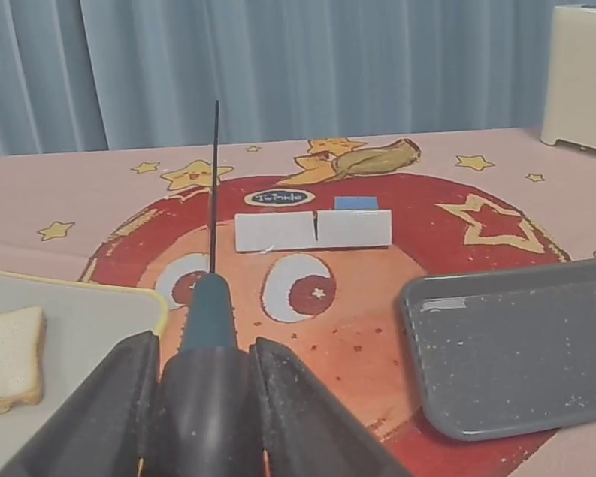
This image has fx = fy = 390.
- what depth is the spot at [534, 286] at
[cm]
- roughly 24.4 cm
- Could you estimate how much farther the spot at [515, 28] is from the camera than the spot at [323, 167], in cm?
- roughly 44.2 cm
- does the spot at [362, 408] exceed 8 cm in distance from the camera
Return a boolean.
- true
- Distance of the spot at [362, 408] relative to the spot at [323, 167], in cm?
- roughly 29.2 cm
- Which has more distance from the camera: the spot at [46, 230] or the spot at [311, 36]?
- the spot at [311, 36]
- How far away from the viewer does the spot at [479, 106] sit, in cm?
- roughly 95.6 cm
